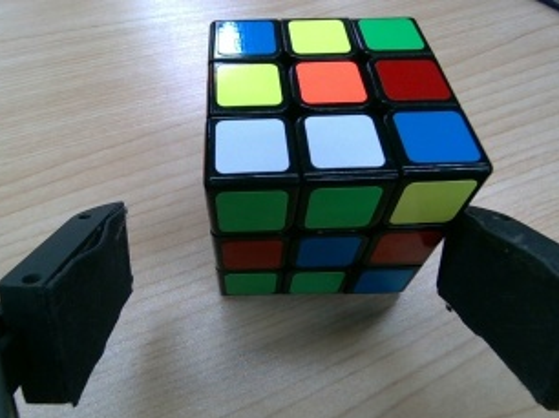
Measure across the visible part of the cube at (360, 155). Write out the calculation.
True size ≈ 4.9 cm
Endpoints: (205, 158), (484, 153)
Size in the image = √((484 - 205)² + (158 - 153)²) = 279 px
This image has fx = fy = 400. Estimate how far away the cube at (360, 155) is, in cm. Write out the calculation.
Depth = focal length · true size / size in the image = 400 · 4.9 / 279 = 7.0 cm
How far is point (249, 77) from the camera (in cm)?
7.9
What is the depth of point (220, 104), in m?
0.07
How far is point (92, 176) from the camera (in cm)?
15.1
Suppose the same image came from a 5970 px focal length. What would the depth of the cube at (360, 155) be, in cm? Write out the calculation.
Depth = focal length · true size / size in the image = 5970 · 4.9 / 279 = 104.8 cm
